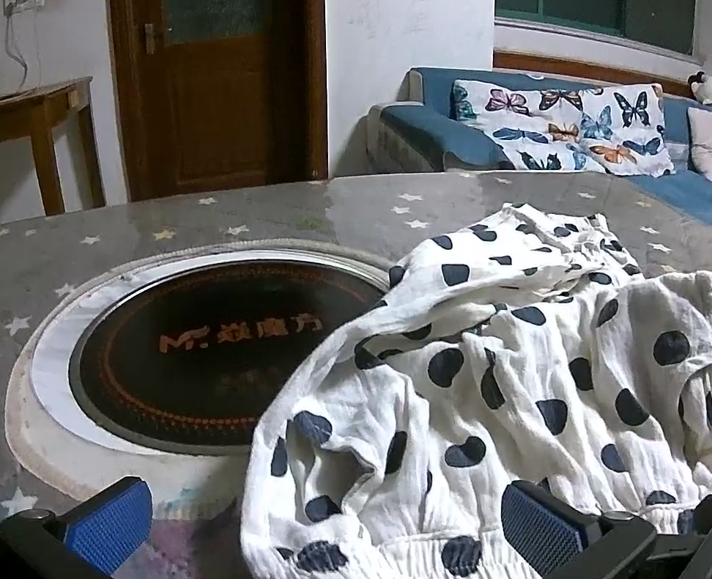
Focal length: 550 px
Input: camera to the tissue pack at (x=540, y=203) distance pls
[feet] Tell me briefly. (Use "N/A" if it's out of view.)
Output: N/A
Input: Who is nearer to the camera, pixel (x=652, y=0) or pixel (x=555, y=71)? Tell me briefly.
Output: Pixel (x=555, y=71) is closer to the camera.
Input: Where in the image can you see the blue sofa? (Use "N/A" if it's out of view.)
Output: (x=684, y=173)
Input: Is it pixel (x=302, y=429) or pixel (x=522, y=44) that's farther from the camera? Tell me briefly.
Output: It's pixel (x=522, y=44).
